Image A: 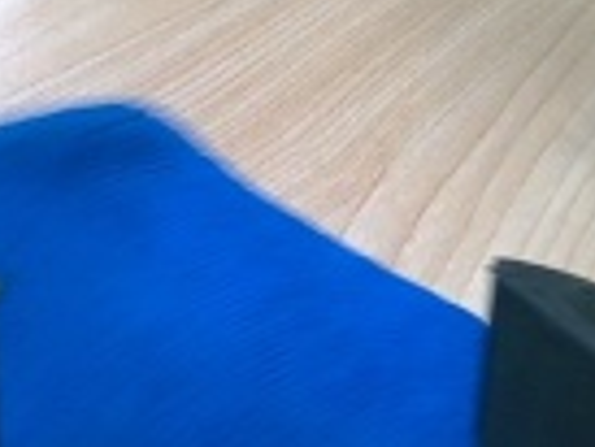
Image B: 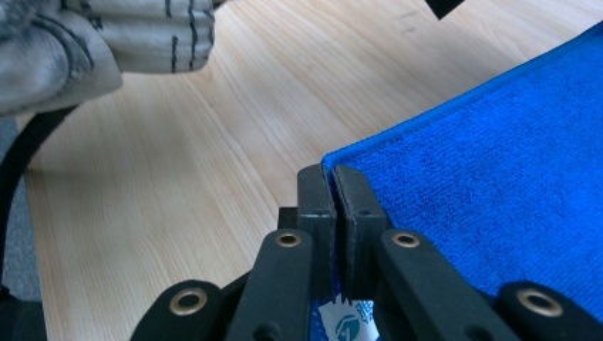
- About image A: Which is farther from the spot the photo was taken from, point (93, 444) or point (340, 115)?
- point (340, 115)
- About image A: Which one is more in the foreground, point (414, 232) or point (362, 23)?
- point (414, 232)
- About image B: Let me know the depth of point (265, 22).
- 28 cm
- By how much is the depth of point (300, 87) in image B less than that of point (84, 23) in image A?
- 4 cm
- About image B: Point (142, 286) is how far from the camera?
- 15 cm
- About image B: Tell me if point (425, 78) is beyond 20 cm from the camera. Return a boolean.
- true
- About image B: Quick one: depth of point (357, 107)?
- 22 cm
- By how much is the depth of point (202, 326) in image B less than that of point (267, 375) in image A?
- 13 cm
